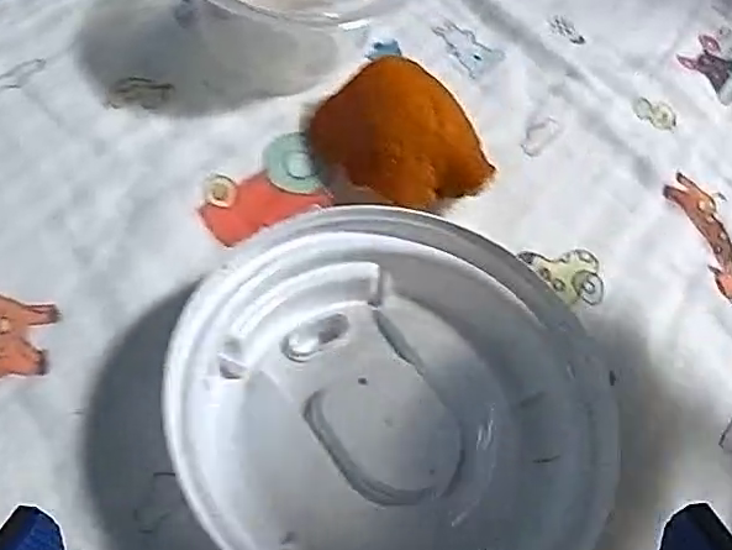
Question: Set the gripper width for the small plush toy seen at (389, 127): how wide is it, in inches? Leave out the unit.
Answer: 1.7

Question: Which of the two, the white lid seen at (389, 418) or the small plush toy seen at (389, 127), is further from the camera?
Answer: small plush toy

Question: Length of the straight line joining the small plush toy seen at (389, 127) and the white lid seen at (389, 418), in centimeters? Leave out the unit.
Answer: 7.6

